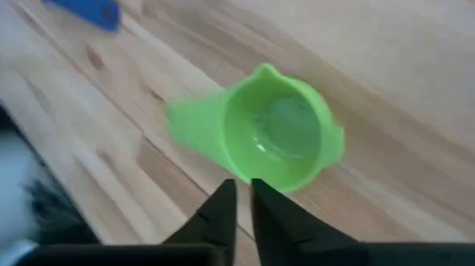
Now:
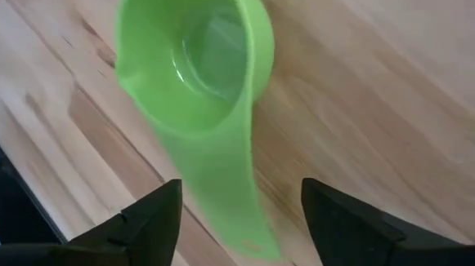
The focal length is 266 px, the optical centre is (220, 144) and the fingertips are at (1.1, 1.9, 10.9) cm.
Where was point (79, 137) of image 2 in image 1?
[145, 179]
